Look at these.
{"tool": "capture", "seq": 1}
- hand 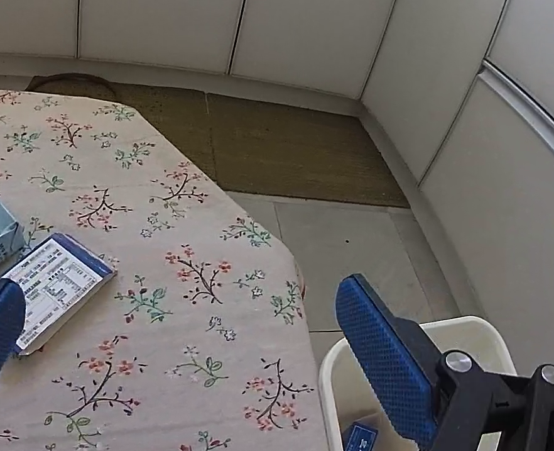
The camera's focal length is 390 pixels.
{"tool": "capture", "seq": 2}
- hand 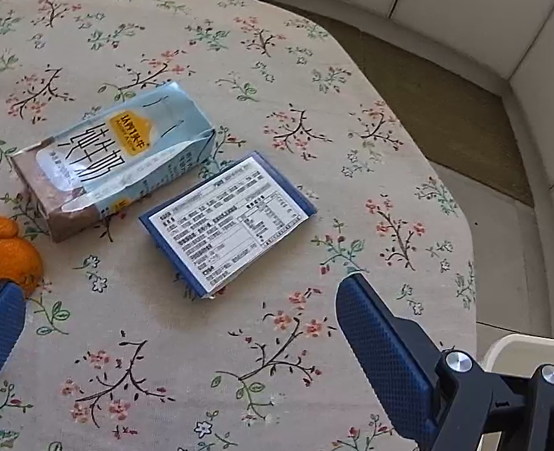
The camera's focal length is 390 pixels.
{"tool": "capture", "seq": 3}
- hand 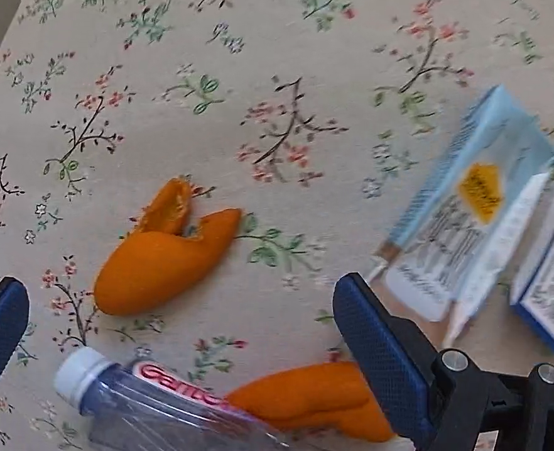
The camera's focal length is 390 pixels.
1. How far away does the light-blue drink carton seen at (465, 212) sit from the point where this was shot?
The depth is 15.3 centimetres.
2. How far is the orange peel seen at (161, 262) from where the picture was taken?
17.2 centimetres, roughly.
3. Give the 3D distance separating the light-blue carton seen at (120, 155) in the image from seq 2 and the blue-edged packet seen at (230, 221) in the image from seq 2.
The distance is about 7.5 centimetres.
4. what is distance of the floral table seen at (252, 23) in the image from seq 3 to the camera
Depth: 19.5 centimetres.
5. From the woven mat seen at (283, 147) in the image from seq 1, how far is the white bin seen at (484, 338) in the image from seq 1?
Just about 68.4 centimetres.
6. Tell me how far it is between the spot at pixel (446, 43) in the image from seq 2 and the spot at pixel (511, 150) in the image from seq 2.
Best guess: 31.5 centimetres.
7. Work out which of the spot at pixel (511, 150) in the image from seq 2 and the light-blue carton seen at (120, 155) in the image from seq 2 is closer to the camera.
The light-blue carton seen at (120, 155) in the image from seq 2 is in front.
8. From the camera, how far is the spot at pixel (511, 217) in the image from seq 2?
73.4 centimetres, roughly.
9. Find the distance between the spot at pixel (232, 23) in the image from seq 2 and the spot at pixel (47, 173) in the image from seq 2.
The distance is about 23.4 centimetres.
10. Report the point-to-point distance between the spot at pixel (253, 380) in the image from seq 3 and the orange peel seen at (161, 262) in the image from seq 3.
Approximately 7.4 centimetres.
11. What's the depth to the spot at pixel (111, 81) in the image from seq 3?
It's roughly 20.7 centimetres from the lens.
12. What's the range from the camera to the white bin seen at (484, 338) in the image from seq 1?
Around 35.3 centimetres.
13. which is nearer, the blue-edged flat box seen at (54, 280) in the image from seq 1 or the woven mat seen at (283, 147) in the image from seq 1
the blue-edged flat box
